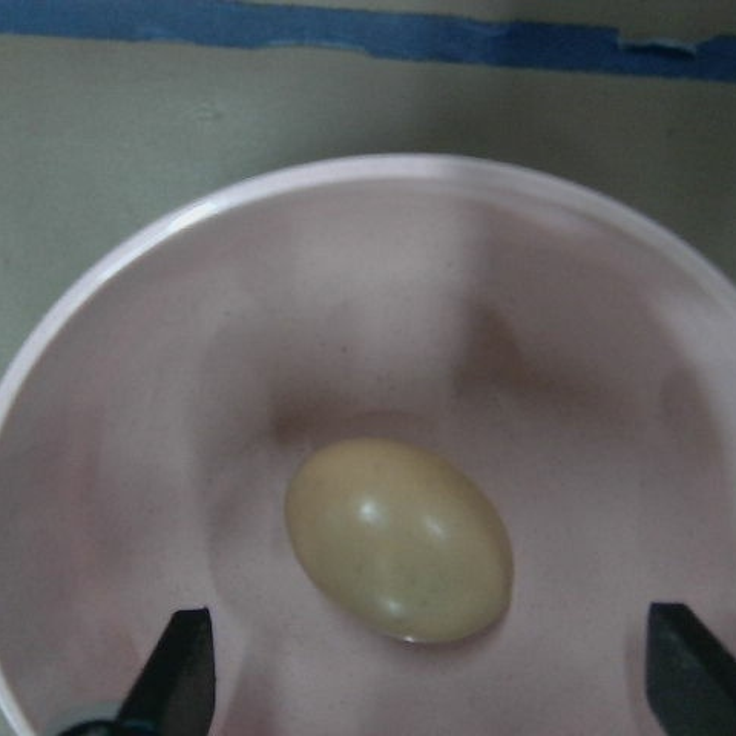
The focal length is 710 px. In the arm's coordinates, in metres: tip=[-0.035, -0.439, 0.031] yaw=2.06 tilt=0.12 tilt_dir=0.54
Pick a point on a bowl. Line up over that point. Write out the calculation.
Bowl: at (482, 313)
Going straight down, the gripper lands at: (424, 625)
Error right in the image: about 0.016 m
Error up in the image: about 0.067 m
Image right, in the arm's axes = (cos(yaw), sin(yaw)) = (cos(2.06), sin(2.06)) = (-0.470, 0.883)
Image up, in the arm's axes = (-sin(yaw), cos(yaw)) = (-0.883, -0.470)
Move = error right * image right + error up * image up = 0.016 * (-0.470, 0.883) + 0.067 * (-0.883, -0.470) = (-0.067, -0.017) m
Goal = tip + move = (-0.035, -0.439) + (-0.067, -0.017) = (-0.102, -0.456) m
Length of the move = sqrt((-0.067)^2 + (-0.017)^2) = 0.069 m
Lined up already (within 0.02 m)? 0.069 >= 0.02, so no
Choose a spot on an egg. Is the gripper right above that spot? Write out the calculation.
Egg: at (397, 535)
Going straight down, the gripper lands at: (424, 625)
Error right in the image: about -0.005 m
Error up in the image: about 0.022 m
Image right, in the arm's axes = (cos(yaw), sin(yaw)) = (cos(2.06), sin(2.06)) = (-0.470, 0.883)
Image up, in the arm's axes = (-sin(yaw), cos(yaw)) = (-0.883, -0.470)
Move = error right * image right + error up * image up = -0.005 * (-0.470, 0.883) + 0.022 * (-0.883, -0.470) = (-0.017, -0.015) m
Goal = tip + move = (-0.035, -0.439) + (-0.017, -0.015) = (-0.052, -0.454) m
Length of the move = sqrt((-0.017)^2 + (-0.015)^2) = 0.023 m
Lined up (within 0.02 m)? 0.023 >= 0.02, so no
